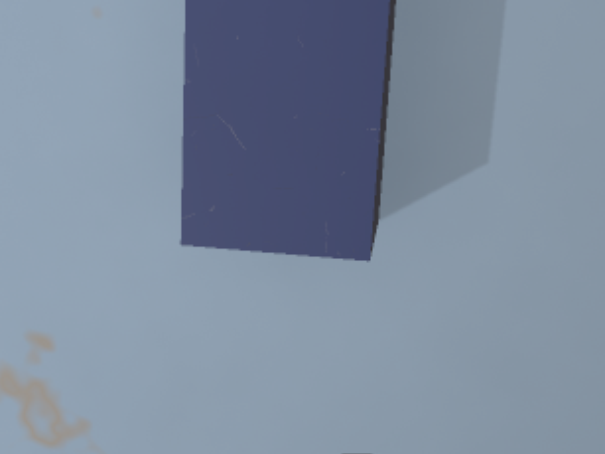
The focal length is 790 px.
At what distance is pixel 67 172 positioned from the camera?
28.1 cm

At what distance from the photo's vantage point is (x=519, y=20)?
0.244m

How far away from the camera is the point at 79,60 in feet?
0.884

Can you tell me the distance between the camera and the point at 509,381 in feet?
0.910

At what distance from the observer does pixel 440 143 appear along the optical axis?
0.259 metres
